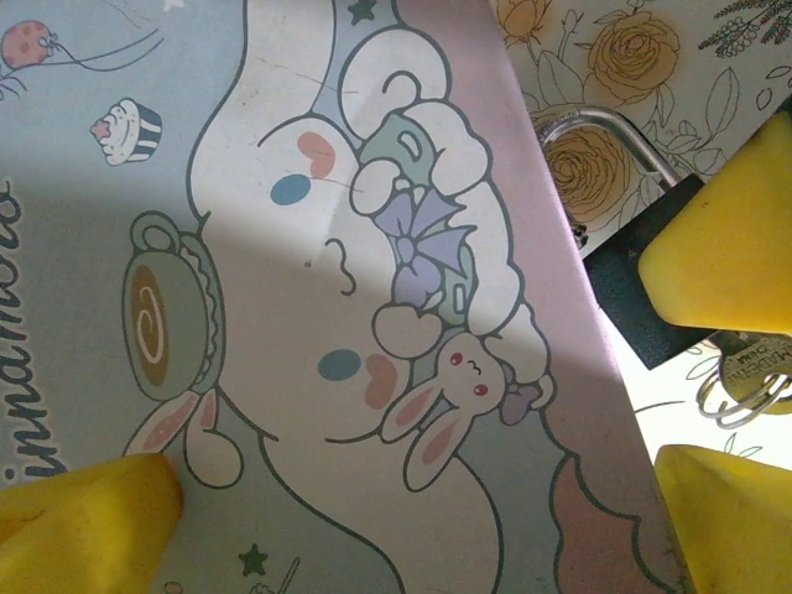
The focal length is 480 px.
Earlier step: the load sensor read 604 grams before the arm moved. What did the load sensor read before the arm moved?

The load sensor read 604 grams.

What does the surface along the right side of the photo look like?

Pale, with a printed flower and leaf pattern

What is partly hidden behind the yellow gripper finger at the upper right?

A dark padlock with a silver shackle is partly hidden behind it.

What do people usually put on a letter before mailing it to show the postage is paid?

A stamp

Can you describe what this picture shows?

A pastel item printed with a white long-eared cartoon character lies beside a padlock with keys, with yellow gripper fingers around the edges.

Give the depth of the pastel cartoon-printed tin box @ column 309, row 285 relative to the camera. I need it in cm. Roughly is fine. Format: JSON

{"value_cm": 9}

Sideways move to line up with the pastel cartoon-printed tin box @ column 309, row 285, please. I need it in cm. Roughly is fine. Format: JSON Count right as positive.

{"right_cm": -2}

